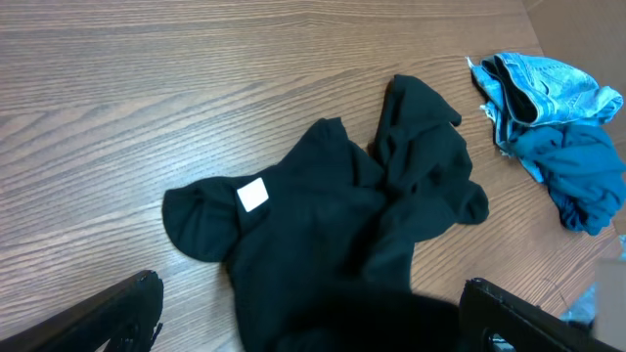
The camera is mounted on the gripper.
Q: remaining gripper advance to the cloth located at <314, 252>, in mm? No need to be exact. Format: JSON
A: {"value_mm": 250}
